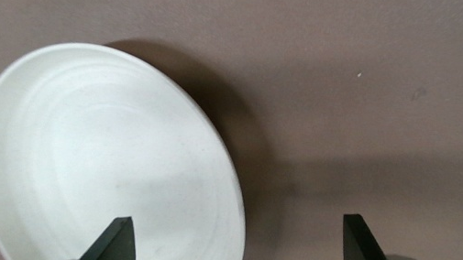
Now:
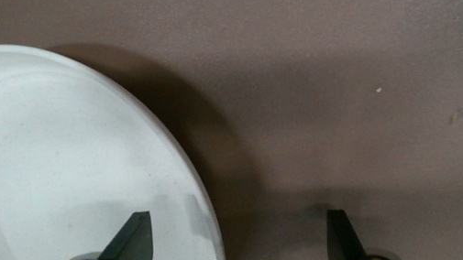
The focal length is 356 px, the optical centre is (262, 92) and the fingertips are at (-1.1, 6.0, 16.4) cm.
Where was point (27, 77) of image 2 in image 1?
[86, 68]
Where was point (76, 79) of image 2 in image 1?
[126, 69]
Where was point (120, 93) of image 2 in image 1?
[164, 82]
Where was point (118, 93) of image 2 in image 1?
[163, 82]
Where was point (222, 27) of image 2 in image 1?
[239, 28]
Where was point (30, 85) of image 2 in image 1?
[88, 74]
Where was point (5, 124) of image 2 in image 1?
[65, 106]
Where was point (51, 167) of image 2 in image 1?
[103, 140]
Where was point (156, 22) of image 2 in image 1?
[187, 24]
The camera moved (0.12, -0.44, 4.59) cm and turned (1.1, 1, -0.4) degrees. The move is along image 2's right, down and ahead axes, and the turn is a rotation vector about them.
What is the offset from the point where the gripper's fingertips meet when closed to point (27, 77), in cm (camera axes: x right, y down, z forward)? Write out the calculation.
In image 1: (86, 68)
Lens distortion: small
Corrected for the turn = (86, 68) rotated by (-1.1, -1, 0.4) degrees = (79, 73)
Shift in x = 79 − 27 = 52 px
Pixels from centre = 79 − 262 = -183 px
Depth = (focal length × move right − pixels from centre × move ahead) / shift = (356 × 0.12 − (-183) × 4.59) / 52 = (42.72 − (-839.97)) / 52 = 882.69 / 52 = 17.0 cm
Right of the camera = (x − centre x) × depth / focal length = (27 − 262) × 17.0 / 356 = -11.2 cm
Down from the camera = (y − centre y) × depth / focal length = (77 − 92) × 17.0 / 356 = -0.7 cm
Offset = (right, down, depth) − fingertips = (-11.2, -0.7, 17.0) − (-1.1, 6.0, 16.4) = (-10.1, -6.7, 0.6) cm
Between the fingers? no
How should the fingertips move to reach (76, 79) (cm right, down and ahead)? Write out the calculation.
In image 1: (126, 69)
Lens distortion: small
Corrected for the turn = (126, 69) rotated by (-1.1, -1, 0.4) degrees = (119, 75)
Shift in x = 119 − 76 = 43 px
Pixels from centre = 119 − 262 = -143 px
Depth = (focal length × move right − pixels from centre × move ahead) / shift = (356 × 0.12 − (-143) × 4.59) / 43 = (42.72 − (-656.37)) / 43 = 699.09 / 43 = 16.3 cm
Right of the camera = (x − centre x) × depth / focal length = (76 − 262) × 16.3 / 356 = -8.5 cm
Down from the camera = (y − centre y) × depth / focal length = (79 − 92) × 16.3 / 356 = -0.6 cm
Offset = (right, down, depth) − fingertips = (-8.5, -0.6, 16.3) − (-1.1, 6.0, 16.4) = (-7.4, -6.6, -0.1) cm
Between the fingers? no
